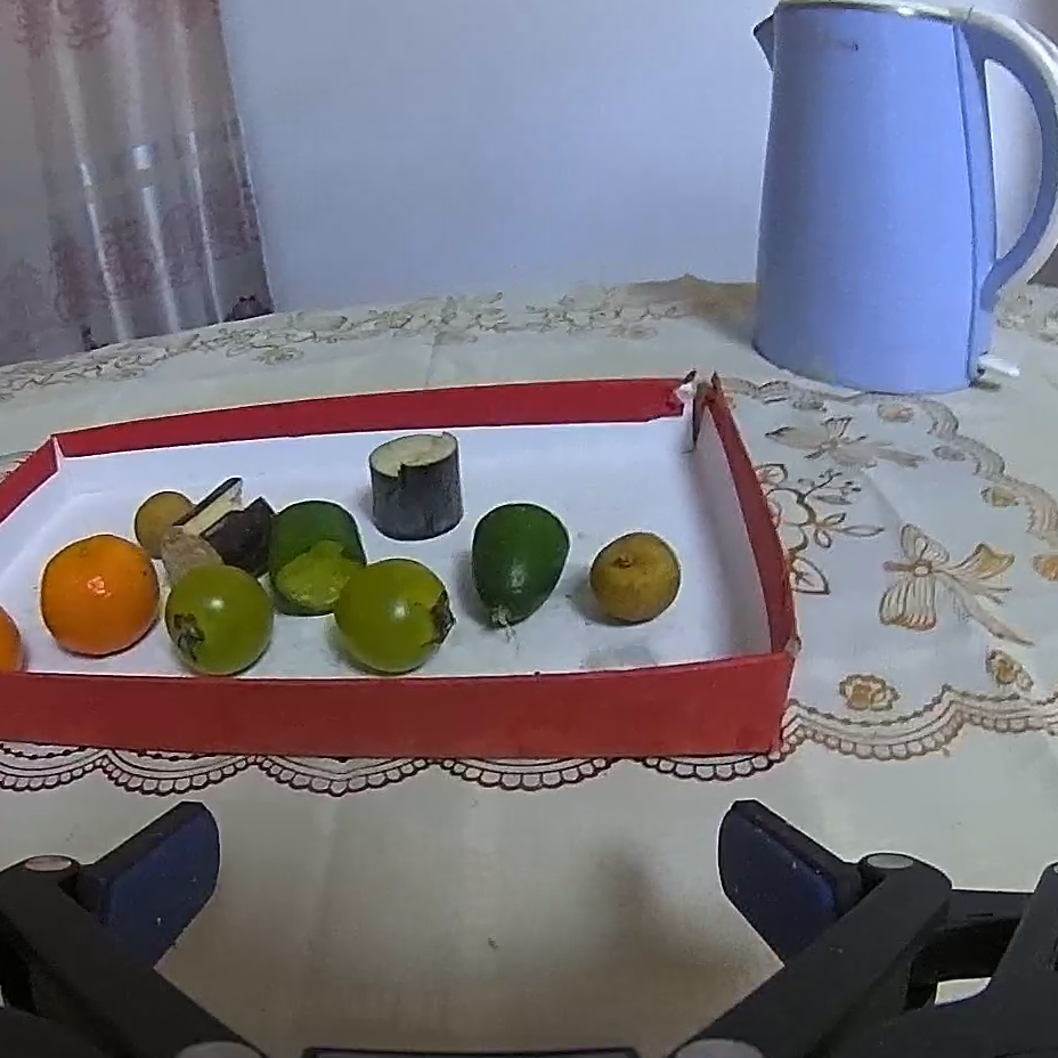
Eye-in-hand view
If the items were listed from top to bottom as they appear in the image, would the green fruit at <519, 542> come before the blue kettle?
No.
Trimming the picture from its right side, which would disappear sooner: the green fruit at <519, 542> or the blue kettle?
The blue kettle.
Is the blue kettle more likely than the green fruit at <519, 542> to fit entirely within the robot hand?
No.
If the green fruit at <519, 542> rested centered on top of the blue kettle, would it hide the blue kettle from a camera looking straight down?
No.
Starting your eye at the green fruit at <519, 542> in the image and moving it to the blue kettle, does your gaze move right or left?
Right.
If the blue kettle is ranked as less distant from the camera than the green fruit at <519, 542>, is that ranking correct or wrong?
Wrong.
